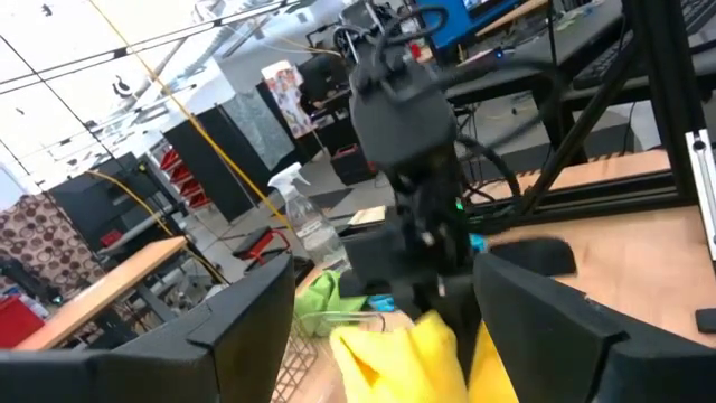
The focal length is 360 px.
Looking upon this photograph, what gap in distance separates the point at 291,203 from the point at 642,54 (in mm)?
620

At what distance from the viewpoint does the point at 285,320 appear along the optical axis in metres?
0.09

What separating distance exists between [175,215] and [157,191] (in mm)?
215

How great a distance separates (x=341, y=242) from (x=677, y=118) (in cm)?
61.3

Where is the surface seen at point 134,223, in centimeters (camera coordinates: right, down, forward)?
(-163.5, 13.4, 260.4)

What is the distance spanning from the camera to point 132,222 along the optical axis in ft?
8.53

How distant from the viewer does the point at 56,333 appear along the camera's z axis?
161.5 cm

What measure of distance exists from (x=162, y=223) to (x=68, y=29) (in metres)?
2.45

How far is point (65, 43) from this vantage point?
347.9 cm

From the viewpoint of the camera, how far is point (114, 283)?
1.91m

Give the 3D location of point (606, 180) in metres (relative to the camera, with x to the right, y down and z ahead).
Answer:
(0.388, -0.038, 0.566)

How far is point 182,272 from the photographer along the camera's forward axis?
344.6cm

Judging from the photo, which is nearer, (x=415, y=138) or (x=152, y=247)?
(x=415, y=138)

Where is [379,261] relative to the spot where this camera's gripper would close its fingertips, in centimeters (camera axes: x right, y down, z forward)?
(0.3, 2.0, 14.3)

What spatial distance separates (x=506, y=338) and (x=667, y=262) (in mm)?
462

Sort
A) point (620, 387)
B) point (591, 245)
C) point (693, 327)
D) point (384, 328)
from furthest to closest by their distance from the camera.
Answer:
point (384, 328) > point (591, 245) > point (693, 327) > point (620, 387)

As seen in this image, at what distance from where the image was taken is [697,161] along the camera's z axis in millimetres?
416

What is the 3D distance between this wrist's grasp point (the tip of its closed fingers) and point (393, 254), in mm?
139

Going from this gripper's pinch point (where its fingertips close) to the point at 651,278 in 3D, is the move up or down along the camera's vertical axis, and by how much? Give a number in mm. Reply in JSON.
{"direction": "down", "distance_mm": 66}

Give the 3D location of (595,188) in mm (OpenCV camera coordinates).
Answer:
(370, -25, 565)

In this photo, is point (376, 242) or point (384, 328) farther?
point (384, 328)

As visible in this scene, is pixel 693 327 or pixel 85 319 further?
pixel 85 319

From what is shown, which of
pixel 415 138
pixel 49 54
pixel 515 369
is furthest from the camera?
pixel 49 54

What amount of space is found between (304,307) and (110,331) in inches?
94.92

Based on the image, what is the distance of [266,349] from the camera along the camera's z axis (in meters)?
0.08

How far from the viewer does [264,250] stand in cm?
332.6

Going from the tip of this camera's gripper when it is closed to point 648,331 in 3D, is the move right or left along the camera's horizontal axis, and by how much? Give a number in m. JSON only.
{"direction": "right", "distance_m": 0.038}
